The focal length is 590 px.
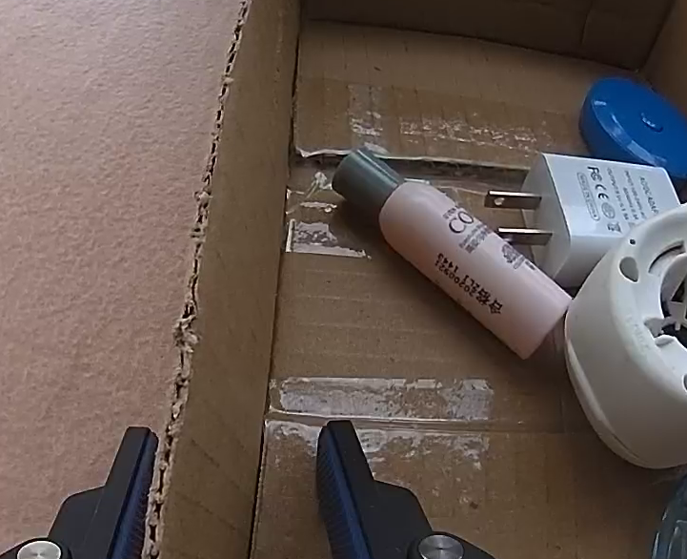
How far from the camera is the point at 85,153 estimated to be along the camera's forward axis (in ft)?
0.582

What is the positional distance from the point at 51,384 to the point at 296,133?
105 mm

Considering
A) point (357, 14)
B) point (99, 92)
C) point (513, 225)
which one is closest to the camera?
point (513, 225)

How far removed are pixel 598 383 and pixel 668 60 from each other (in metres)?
0.170

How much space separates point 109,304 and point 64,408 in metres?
0.032

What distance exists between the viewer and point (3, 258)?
15.3 cm

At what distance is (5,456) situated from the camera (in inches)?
4.84

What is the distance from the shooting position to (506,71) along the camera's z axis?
215 millimetres

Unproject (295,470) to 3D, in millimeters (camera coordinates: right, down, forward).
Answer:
(-10, 43, 128)

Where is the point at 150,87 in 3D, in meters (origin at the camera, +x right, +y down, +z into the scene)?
(-0.068, -0.071, 0.197)

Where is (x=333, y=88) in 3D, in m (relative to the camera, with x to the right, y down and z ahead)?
(-0.002, -0.066, 0.195)

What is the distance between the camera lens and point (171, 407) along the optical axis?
0.074 meters

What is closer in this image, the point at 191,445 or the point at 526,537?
the point at 191,445

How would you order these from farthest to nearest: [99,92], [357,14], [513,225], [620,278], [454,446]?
[357,14] > [99,92] > [513,225] > [454,446] > [620,278]

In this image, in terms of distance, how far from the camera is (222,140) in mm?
100

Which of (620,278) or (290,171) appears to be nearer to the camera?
(620,278)

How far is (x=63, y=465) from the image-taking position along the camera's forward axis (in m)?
0.125

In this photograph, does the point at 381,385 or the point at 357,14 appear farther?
the point at 357,14

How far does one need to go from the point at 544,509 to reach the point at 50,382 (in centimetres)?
12.8

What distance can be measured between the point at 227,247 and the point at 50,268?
81mm

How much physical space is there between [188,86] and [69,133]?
1.82 inches

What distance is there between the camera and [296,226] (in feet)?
0.543

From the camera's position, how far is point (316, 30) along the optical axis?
0.215m
